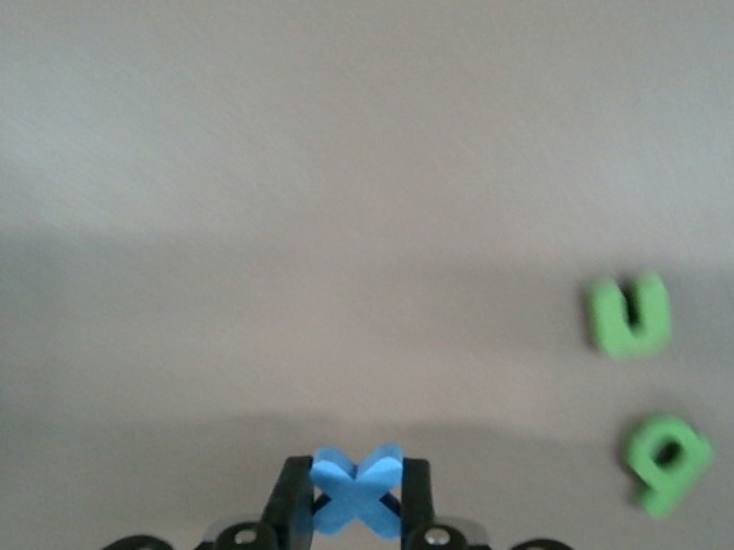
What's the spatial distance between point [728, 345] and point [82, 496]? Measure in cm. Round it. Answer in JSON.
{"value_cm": 23}

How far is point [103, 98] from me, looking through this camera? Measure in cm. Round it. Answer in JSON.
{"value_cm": 20}

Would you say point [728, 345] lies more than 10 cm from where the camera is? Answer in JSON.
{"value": true}

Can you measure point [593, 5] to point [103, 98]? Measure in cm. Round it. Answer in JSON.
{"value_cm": 16}

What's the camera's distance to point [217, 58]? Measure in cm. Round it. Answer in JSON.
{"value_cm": 19}

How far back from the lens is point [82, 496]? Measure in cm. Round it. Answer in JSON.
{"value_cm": 21}

